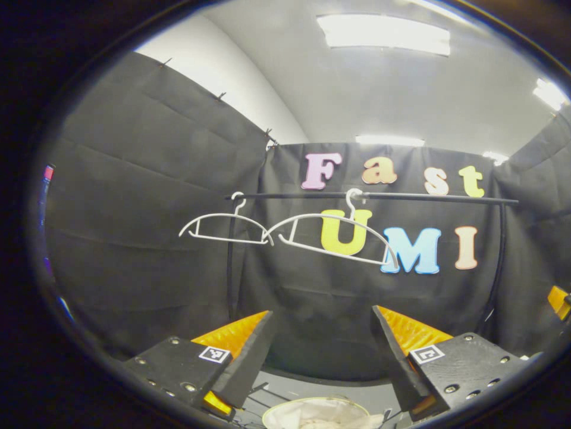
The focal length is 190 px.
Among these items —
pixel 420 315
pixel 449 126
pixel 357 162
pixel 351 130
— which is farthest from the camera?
pixel 351 130

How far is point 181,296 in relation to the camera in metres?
0.840

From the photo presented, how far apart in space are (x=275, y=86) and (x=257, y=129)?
1.026 metres

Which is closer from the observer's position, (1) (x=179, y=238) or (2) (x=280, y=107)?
(1) (x=179, y=238)

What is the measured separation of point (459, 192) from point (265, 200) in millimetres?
1369

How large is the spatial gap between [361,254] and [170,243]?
1058 mm

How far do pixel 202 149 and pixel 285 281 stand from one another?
104.5 cm

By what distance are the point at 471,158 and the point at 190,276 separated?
2097 millimetres

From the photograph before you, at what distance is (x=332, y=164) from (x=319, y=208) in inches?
15.49

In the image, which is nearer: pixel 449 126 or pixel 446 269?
pixel 446 269

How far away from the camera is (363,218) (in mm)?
1074

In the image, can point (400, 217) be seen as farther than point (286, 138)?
No

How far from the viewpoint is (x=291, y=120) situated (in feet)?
7.588

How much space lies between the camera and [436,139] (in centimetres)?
190.9

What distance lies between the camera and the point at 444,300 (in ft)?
2.394

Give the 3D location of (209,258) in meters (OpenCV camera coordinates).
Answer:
(-0.465, 0.287, 1.043)

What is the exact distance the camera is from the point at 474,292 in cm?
64.0

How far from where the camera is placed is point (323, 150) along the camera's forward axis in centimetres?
136.7

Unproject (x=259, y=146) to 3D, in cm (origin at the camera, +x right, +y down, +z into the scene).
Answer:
(-23.8, -64.6, 150.5)

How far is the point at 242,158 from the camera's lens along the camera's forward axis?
132.3 cm

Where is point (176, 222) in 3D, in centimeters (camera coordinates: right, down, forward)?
(-57.1, 4.4, 86.8)

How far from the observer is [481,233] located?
72.3 cm

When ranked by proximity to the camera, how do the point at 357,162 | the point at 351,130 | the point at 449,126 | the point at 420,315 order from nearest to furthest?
1. the point at 420,315
2. the point at 357,162
3. the point at 449,126
4. the point at 351,130
